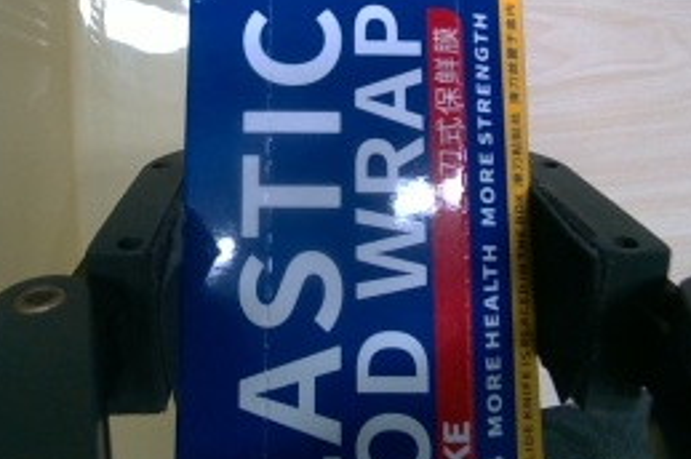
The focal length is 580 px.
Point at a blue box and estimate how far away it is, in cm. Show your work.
Position in the image: (350, 236)
Edge pixels: (185, 154), (529, 154)
Span in the image = 529 - 185 = 344 px
Physical span ≈ 5.2 cm
Distance from the camera = focal length * physical span / span in the image = 580 * 5.2 / 344 = 8.8 cm
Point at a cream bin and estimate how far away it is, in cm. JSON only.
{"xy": [14, 76], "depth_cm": 23.3}
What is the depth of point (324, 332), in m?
0.082
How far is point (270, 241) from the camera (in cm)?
8.4
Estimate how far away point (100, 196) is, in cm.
32.5
